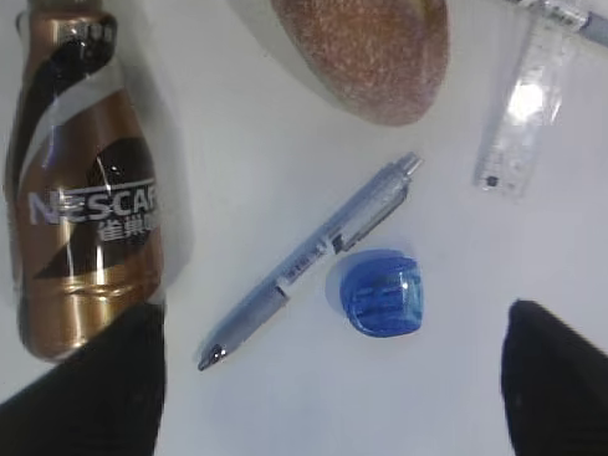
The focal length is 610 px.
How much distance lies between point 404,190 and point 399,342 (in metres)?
0.081

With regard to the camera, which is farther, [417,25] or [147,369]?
[417,25]

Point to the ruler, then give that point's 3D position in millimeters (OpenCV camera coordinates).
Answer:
(547,56), at (119, -84, 293)

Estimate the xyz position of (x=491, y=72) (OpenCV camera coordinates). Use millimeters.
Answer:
(92, -76, 294)

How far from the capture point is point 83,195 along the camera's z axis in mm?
229

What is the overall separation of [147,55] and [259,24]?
0.052 metres

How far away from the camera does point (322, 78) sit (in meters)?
0.248

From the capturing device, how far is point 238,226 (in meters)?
0.295

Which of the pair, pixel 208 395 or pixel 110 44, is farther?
pixel 208 395

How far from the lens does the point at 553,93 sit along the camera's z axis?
11.74 inches

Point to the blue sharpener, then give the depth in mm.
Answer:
(379, 292), 294 mm

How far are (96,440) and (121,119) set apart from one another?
0.170 m

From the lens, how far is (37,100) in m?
0.229

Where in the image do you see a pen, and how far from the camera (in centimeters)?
(311,260), 29.3 centimeters

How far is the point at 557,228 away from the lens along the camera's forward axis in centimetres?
31.6

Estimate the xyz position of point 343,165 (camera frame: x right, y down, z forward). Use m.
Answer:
(0.019, -0.030, 0.295)

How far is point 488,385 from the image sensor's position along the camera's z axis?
332 millimetres

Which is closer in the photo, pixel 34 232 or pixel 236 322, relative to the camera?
pixel 34 232

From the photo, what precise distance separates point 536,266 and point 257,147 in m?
0.158

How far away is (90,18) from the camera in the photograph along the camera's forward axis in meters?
0.231
